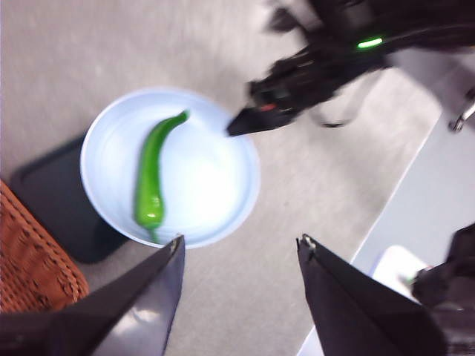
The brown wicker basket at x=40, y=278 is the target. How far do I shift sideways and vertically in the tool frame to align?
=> Move the gripper 8.4 inches to the left and 6.0 inches down.
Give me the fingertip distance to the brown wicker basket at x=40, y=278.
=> 12.6 inches in a straight line.
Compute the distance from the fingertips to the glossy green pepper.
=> About 11.5 inches.
